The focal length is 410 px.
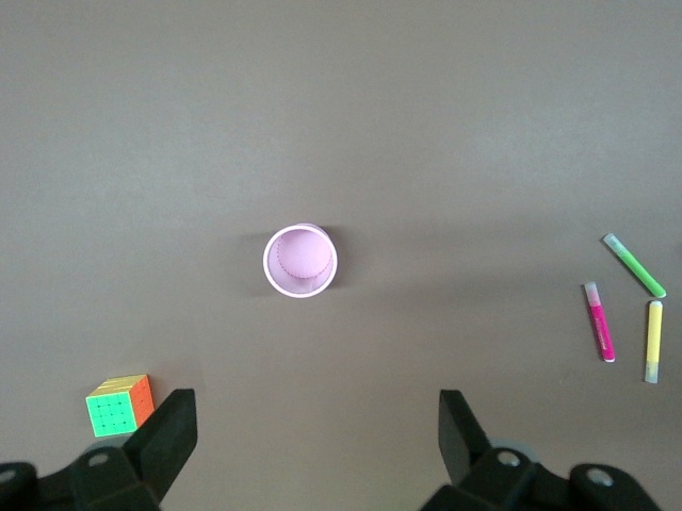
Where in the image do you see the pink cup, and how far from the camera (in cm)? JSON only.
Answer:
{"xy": [301, 260], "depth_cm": 58.6}

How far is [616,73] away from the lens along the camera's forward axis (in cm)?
58.6

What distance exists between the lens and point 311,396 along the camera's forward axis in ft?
2.08

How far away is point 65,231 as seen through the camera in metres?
0.59

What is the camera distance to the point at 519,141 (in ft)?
1.95

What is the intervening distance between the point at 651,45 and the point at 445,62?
0.29 meters

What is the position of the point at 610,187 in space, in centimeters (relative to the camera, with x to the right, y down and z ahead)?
(39.6, -10.7, 60.9)

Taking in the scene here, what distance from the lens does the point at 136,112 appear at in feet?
1.86

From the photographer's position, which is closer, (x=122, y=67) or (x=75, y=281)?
(x=122, y=67)

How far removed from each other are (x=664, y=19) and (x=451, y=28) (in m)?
0.30

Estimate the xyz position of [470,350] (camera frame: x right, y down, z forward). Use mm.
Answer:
(194, 140, 634)

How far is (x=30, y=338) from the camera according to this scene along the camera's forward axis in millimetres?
605

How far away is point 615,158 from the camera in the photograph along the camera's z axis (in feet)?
1.98

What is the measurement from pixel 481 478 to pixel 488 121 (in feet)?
1.90

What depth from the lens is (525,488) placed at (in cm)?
9.5

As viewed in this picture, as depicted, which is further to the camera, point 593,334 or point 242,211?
point 593,334

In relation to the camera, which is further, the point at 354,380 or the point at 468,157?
the point at 354,380

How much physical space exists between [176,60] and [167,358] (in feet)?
1.40
